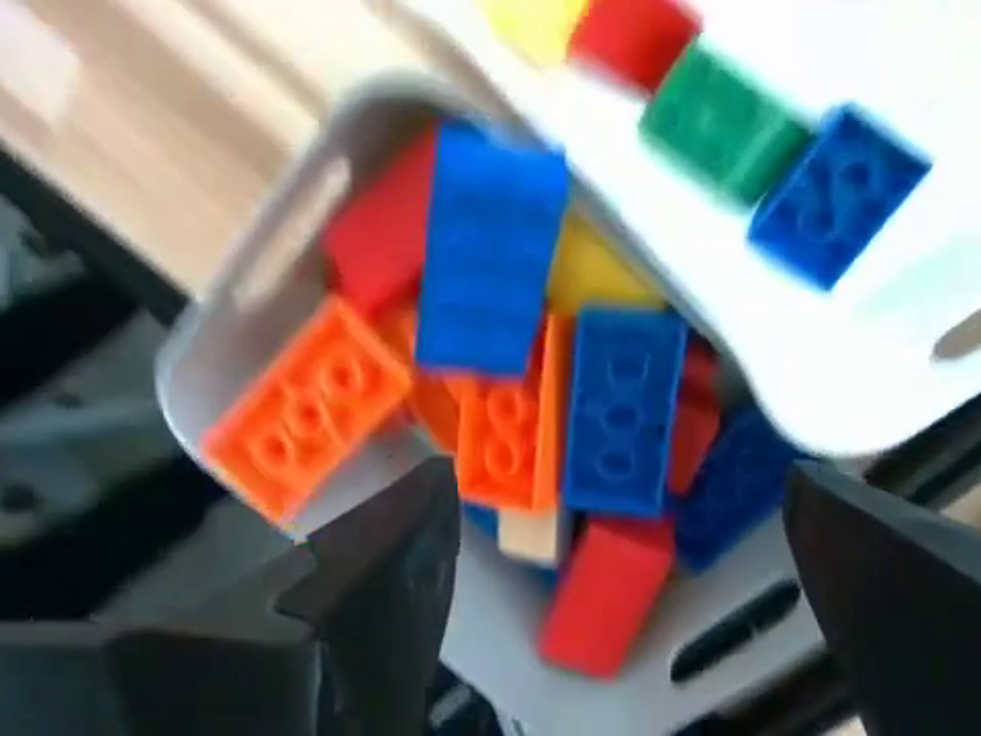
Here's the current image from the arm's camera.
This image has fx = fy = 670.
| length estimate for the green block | 0.047 meters. |
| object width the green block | 0.031 meters. |
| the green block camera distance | 0.204 meters. |
